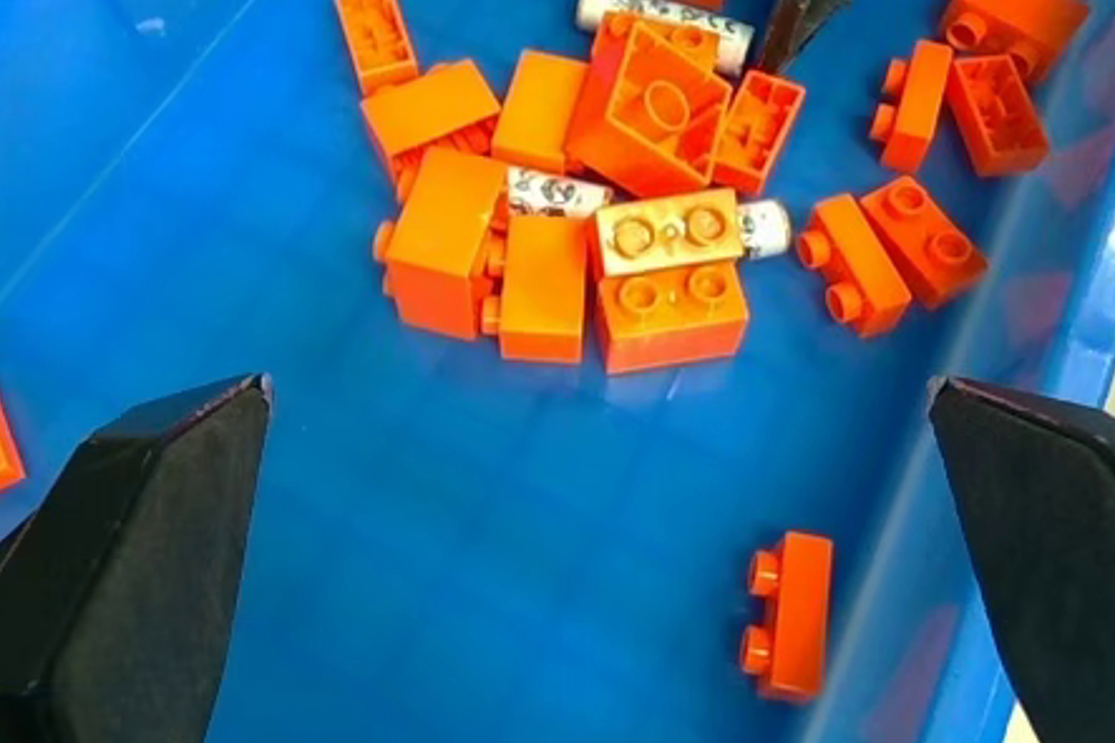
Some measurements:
Q1. How long does the orange block located at (x=935, y=255) measure from end to end?
A1. around 0.031 meters

